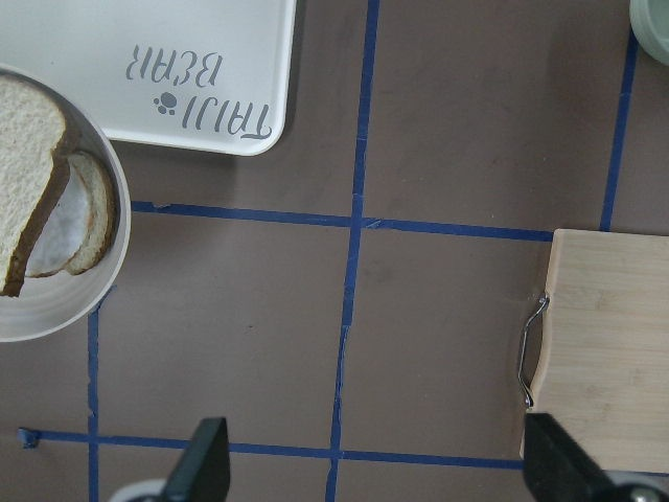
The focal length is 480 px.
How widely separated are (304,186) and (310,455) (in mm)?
274

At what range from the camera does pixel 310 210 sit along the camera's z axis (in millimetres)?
456

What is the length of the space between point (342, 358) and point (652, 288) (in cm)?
30.5

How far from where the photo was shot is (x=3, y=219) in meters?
0.282

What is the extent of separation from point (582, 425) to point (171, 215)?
1.475 feet

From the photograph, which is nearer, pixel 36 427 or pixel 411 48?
pixel 411 48

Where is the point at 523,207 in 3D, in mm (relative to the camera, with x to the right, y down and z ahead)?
(173, -38, 459)

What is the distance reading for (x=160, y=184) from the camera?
0.450 metres

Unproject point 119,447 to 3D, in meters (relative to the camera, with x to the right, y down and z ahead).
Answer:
(-0.225, 0.203, 0.490)

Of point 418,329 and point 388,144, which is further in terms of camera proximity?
point 418,329

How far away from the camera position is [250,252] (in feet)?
1.514

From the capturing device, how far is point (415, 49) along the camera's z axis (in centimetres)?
43.5

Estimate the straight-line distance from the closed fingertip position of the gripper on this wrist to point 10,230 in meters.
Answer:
0.249

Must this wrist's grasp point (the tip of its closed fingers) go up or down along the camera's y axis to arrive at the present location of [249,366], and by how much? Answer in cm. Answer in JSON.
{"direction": "down", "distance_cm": 5.8}

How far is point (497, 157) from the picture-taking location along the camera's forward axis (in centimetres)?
45.2

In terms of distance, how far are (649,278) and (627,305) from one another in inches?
1.28

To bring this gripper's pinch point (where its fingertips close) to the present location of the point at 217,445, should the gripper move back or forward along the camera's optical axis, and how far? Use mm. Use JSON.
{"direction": "back", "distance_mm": 26}

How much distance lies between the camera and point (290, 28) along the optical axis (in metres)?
0.423

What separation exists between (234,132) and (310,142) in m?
0.070

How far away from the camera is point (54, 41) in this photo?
426 mm

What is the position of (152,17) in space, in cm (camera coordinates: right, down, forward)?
(-16.6, -20.3, 42.5)

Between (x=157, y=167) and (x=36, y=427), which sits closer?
(x=157, y=167)

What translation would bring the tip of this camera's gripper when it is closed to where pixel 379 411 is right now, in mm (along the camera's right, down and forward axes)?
(29, 106, 331)

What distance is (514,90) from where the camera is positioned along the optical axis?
0.442 meters

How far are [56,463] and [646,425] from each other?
598 millimetres
